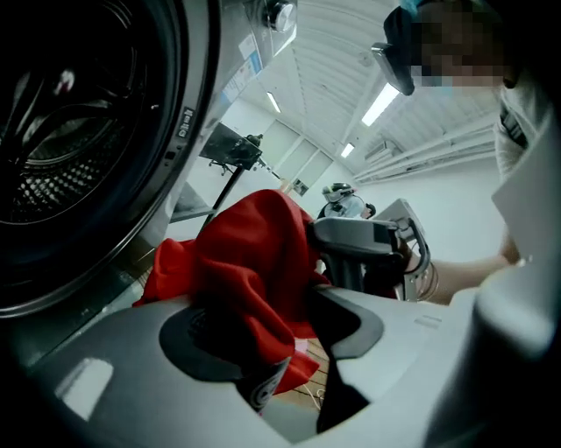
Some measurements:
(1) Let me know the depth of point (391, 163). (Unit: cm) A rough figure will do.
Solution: 224cm
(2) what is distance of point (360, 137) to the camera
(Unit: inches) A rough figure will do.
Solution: 109in
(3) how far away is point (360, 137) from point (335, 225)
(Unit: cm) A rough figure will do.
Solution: 409cm
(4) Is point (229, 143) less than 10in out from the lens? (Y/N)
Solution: N
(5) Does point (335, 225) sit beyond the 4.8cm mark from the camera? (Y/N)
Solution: Y
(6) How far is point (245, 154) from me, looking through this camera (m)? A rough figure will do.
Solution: 0.65m
